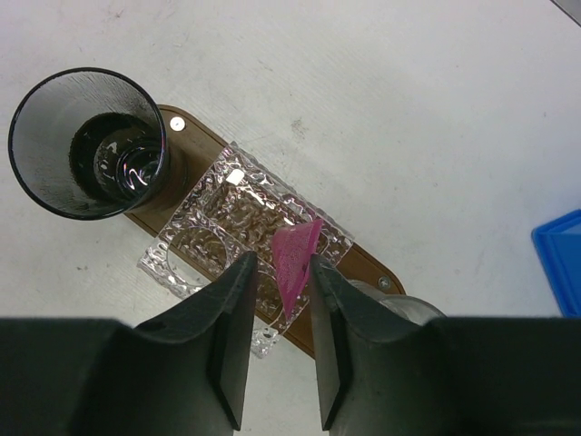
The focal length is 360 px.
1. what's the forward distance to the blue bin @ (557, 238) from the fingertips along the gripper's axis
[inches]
Still 4.2 in.
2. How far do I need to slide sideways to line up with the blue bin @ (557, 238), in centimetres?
I'd say 24.2 cm to the right.
